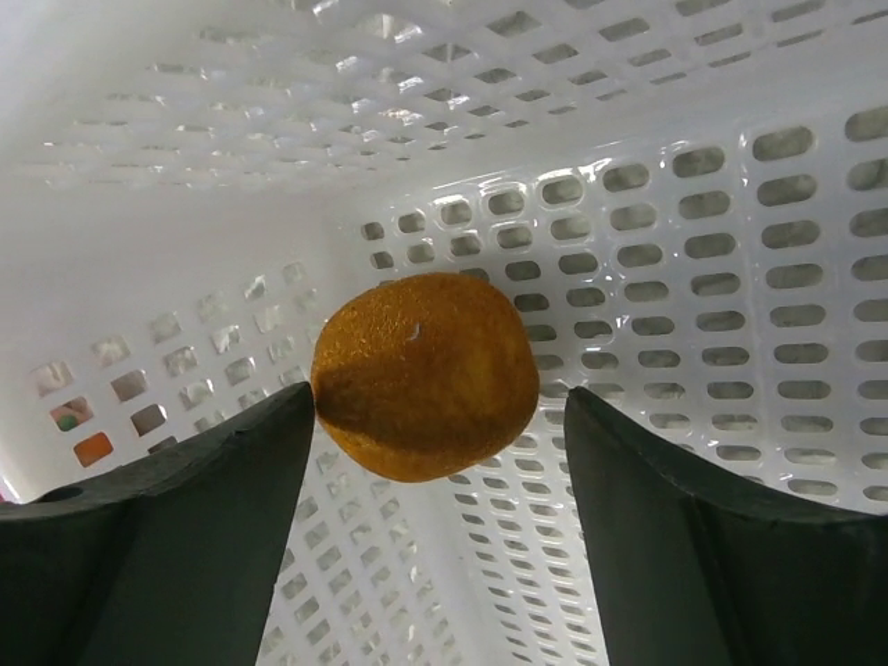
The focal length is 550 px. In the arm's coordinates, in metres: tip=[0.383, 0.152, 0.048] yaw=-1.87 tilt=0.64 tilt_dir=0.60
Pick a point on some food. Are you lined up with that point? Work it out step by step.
Food: pixel (426, 380)
Spot straight below the gripper: (435, 397)
Gap right in the picture ≈ 0.001 m
Gap up in the picture ≈ 0.009 m
Picture right, in the arm's axes = (cos(yaw), sin(yaw)) = (cos(-1.87), sin(-1.87)) = (-0.295, -0.956)
Picture up, in the arm's axes = (-sin(yaw), cos(yaw)) = (0.956, -0.295)
Move = gap right × picture right + gap up × picture up = 0.001 × (-0.295, -0.956) + 0.009 × (0.956, -0.295) = (0.008, -0.004) m
Goal = tip + move = (0.383, 0.152) + (0.008, -0.004) = (0.391, 0.148) m
Length of the move = √(0.008² + (-0.004)²) = 0.009 m
Lined up (within 0.02 m)? 0.009 < 0.02, so yes
